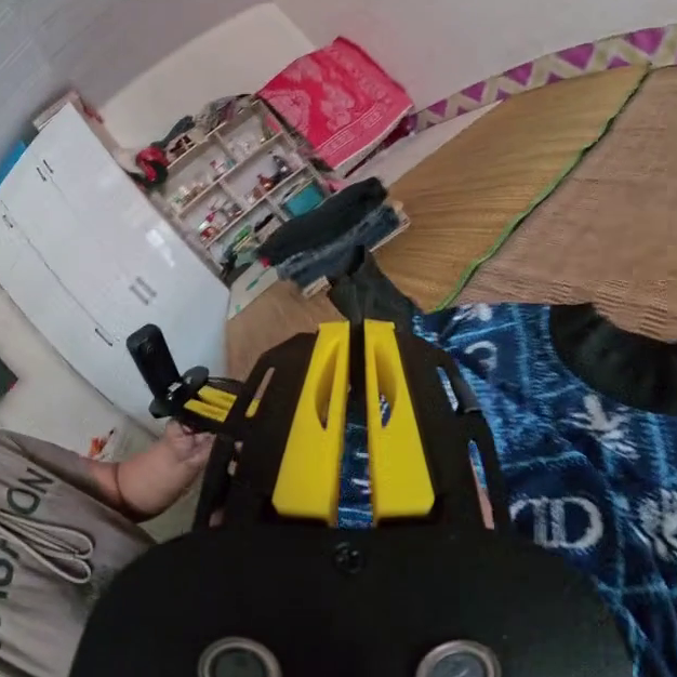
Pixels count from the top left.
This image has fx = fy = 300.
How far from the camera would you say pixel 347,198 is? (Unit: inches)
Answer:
~40.1 in
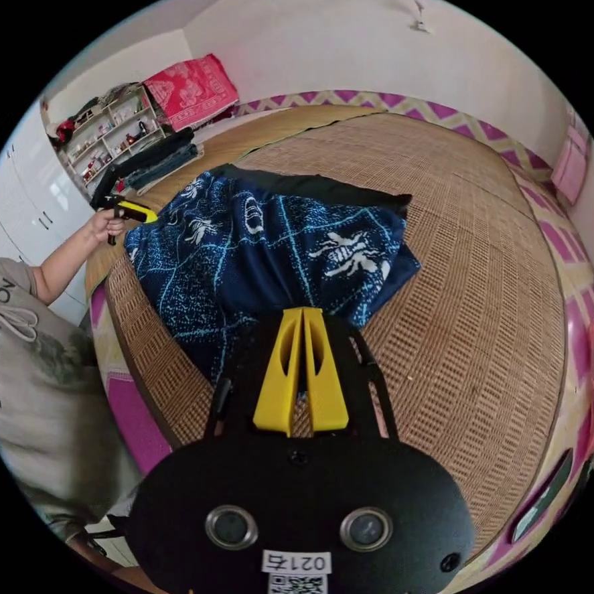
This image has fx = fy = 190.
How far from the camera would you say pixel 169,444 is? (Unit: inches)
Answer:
~8.7 in
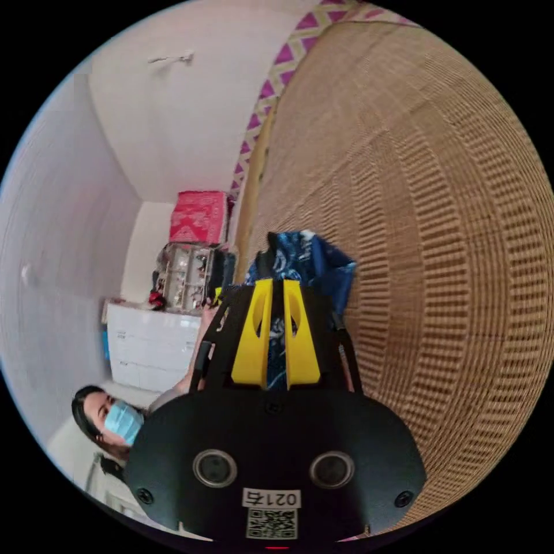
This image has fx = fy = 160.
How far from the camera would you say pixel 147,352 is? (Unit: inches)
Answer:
~105.1 in
